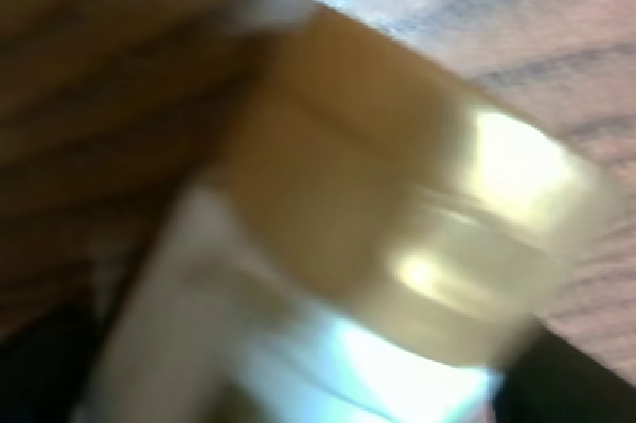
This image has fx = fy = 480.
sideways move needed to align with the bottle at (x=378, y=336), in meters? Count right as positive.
+0.015
